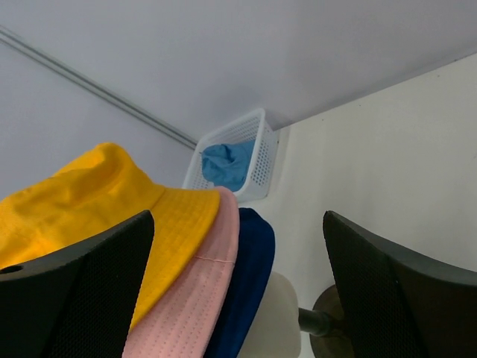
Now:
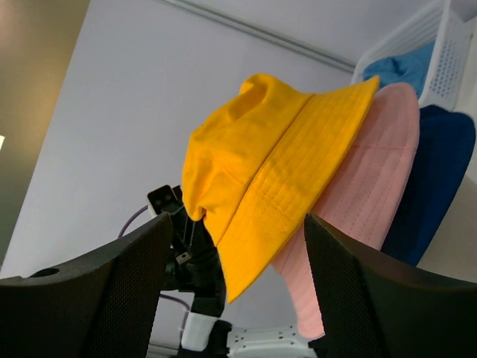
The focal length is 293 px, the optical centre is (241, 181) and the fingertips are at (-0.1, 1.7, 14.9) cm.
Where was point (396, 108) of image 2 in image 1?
[223, 218]
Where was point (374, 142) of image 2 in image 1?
[203, 253]
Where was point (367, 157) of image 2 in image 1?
[196, 268]
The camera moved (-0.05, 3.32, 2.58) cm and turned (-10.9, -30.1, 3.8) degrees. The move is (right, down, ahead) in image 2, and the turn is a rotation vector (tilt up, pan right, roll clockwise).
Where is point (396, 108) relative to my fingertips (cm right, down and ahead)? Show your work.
Match in image 1: (223, 218)
Lens distortion: small
Corrected for the turn = (223, 218) rotated by (10.9, 30.1, -3.8) degrees = (389, 157)
Parallax in y = 157 − 108 = 49 px
Pixels from centre = 157 − 181 = -24 px
Depth = (focal length × move down − pixels from centre × move ahead) ÷ parallax = (293 × 3.32 − (-24) × 2.58) ÷ 49 = (972.76 − (-61.92)) ÷ 49 = 1034.68 ÷ 49 = 21.1 cm
Right of the camera ≈ 11.4 cm
Down from the camera ≈ -5.3 cm
From the fingertips = (right, down, depth) − fingertips = (11.4, -5.3, 21.1) − (-0.1, 1.7, 14.9) = (11.5, -7.0, 6.2) cm
Would the fingertips close on that exact spot? no
